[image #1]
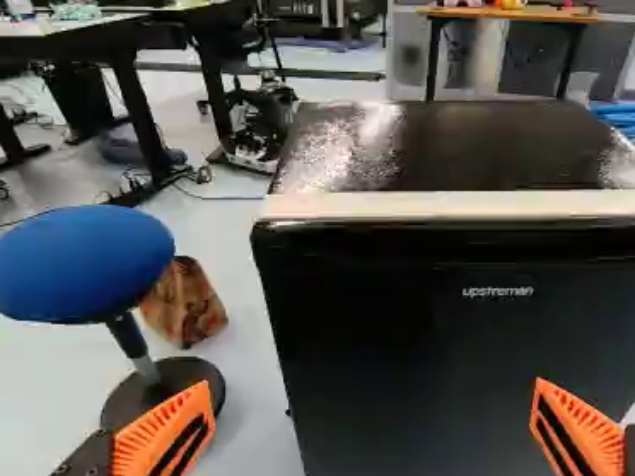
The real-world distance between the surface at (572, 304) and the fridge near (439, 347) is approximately 0.5 ft.
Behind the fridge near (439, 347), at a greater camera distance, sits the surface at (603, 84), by 7.7 ft.
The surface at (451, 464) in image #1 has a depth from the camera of 1.8 ft.
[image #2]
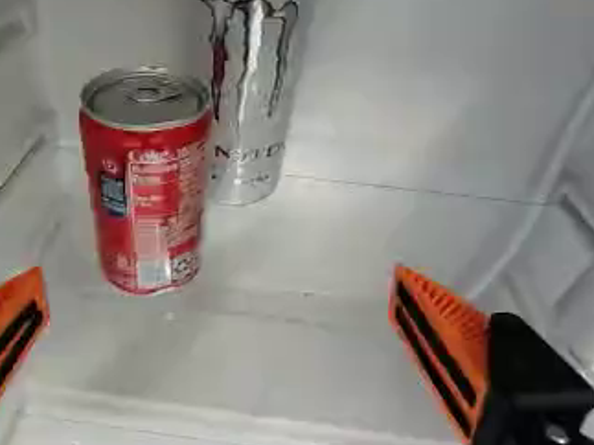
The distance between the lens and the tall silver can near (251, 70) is 0.7 ft.
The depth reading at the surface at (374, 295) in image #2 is 1.4 ft.
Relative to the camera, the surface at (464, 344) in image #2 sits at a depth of 0.5 ft.
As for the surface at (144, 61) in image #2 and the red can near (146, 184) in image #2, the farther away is the surface at (144, 61) in image #2.
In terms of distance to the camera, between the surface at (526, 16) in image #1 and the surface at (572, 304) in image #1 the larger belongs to the surface at (526, 16) in image #1.
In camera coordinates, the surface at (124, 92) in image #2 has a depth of 0.6 ft.
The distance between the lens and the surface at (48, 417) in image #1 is 3.8 ft.
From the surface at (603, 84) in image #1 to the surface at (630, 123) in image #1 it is 1.2 ft.
